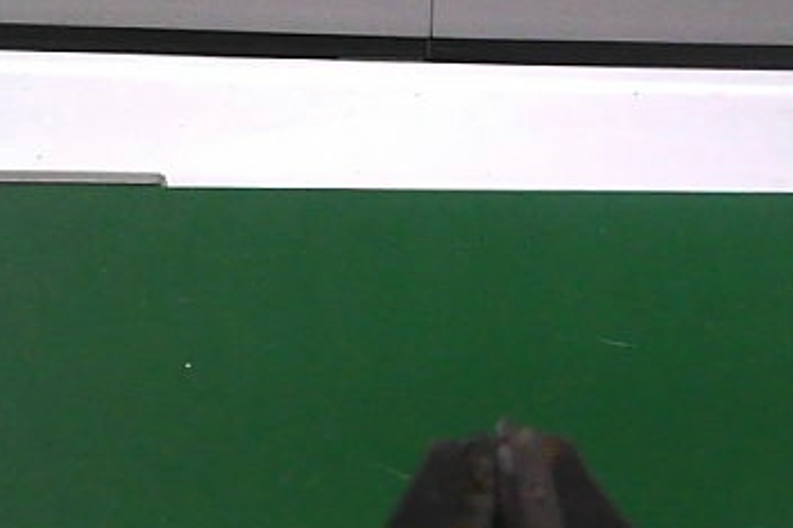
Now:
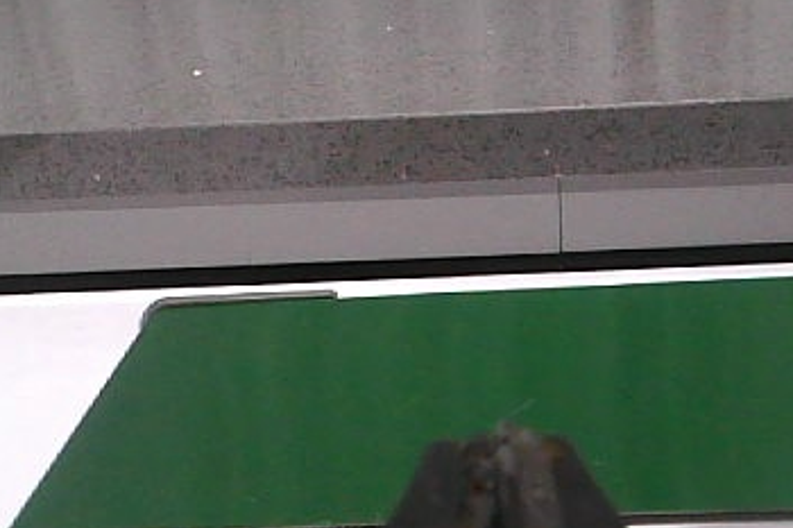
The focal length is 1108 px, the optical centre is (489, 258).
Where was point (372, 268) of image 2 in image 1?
[212, 40]
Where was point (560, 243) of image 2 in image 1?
[429, 28]
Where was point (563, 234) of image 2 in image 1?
[433, 18]
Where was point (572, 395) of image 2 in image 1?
[429, 370]
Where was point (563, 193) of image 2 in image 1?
out of view
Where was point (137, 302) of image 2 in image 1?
out of view
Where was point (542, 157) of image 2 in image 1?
out of view
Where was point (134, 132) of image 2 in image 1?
out of view
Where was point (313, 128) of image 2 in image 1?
out of view
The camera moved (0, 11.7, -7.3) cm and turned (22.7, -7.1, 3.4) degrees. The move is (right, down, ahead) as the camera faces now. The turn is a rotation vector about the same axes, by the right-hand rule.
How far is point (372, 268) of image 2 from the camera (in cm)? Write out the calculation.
Same point in image 1: (212, 40)
Lens distortion: small
With the camera's turn undone = (212, 40) rotated by (-22.7, 7.1, -3.4) degrees = (356, 498)
Parallax in y = 498 − 268 = 230 px
Pixels from centre = 498 − 258 = 240 px
Depth = (focal length × move down − pixels from centre × move ahead) ÷ parallax = (1108 × 11.7 − 240 × (-7.3)) ÷ 230 = (12963.6 − (-1752)) ÷ 230 = 14715.6 ÷ 230 = 64.0 cm
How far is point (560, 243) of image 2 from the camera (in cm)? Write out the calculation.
Same point in image 1: (429, 28)
Lens distortion: small
With the camera's turn undone = (429, 28) rotated by (-22.7, 7.1, -3.4) degrees = (568, 473)
Parallax in y = 473 − 243 = 230 px
Pixels from centre = 473 − 258 = 215 px
Depth = (focal length × move down − pixels from centre × move ahead) ÷ parallax = (1108 × 11.7 − 215 × (-7.3)) ÷ 230 = (12963.6 − (-1569.5)) ÷ 230 = 14533.1 ÷ 230 = 63.2 cm
